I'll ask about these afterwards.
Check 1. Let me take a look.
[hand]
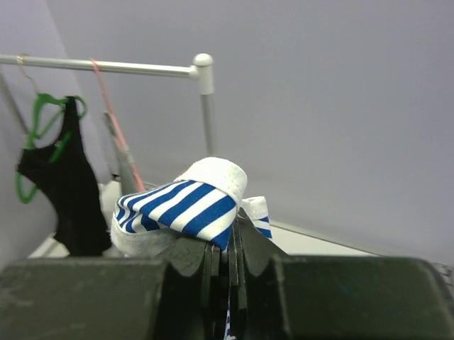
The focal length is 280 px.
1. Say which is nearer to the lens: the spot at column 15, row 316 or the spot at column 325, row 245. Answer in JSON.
{"estimate": "spot at column 15, row 316"}
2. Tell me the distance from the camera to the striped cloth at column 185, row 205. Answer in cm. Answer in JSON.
{"estimate_cm": 10.3}
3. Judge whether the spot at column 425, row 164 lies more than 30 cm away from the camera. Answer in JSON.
{"estimate": true}
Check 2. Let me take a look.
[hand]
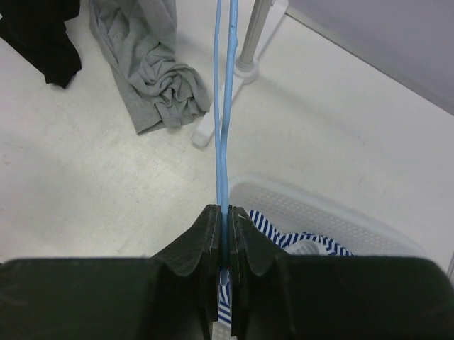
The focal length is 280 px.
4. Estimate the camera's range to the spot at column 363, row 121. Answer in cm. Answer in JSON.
{"estimate_cm": 58.8}
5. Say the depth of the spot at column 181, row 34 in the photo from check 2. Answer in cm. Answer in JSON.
{"estimate_cm": 57.0}
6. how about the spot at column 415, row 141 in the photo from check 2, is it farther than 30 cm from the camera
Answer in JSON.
{"estimate": true}
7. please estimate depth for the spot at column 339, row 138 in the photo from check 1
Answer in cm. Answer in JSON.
{"estimate_cm": 68.5}
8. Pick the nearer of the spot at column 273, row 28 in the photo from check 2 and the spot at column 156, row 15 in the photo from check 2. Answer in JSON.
{"estimate": "spot at column 156, row 15 in the photo from check 2"}
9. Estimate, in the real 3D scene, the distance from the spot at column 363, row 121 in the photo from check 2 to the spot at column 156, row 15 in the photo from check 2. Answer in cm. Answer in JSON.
{"estimate_cm": 45.1}
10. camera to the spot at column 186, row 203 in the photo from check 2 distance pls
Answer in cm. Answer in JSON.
{"estimate_cm": 50.8}
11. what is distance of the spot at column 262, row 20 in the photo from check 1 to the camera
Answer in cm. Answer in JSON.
{"estimate_cm": 58.8}
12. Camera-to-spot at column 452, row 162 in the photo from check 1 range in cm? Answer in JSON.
{"estimate_cm": 61.6}
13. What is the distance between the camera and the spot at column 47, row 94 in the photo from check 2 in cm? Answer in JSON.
{"estimate_cm": 51.2}
